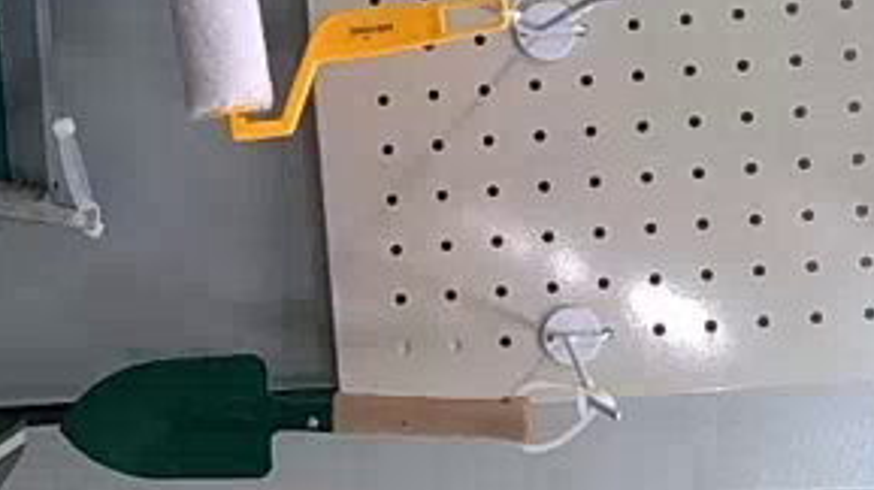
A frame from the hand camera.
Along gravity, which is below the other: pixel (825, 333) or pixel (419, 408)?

Pixel (825, 333).

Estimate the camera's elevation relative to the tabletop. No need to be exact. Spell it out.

Forty-one centimetres.

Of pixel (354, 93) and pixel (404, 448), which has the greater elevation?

Pixel (354, 93).

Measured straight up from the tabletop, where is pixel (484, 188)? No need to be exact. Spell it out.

Three centimetres.

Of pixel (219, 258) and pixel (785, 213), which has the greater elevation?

Pixel (785, 213).

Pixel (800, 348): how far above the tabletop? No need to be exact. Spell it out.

Three centimetres.

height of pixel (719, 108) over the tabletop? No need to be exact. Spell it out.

Three centimetres.

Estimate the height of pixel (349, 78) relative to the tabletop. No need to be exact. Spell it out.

Three centimetres.

